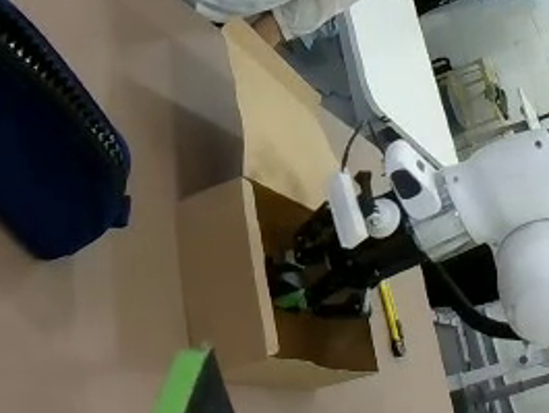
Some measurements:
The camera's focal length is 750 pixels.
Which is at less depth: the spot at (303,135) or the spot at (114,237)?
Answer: The spot at (114,237).
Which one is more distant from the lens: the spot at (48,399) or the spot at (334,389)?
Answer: The spot at (334,389).
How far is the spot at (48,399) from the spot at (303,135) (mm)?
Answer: About 479 millimeters.
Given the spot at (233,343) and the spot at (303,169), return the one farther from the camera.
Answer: The spot at (303,169).
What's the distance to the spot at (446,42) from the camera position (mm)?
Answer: About 4860 millimeters.
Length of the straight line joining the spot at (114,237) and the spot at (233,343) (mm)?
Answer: About 144 millimeters.
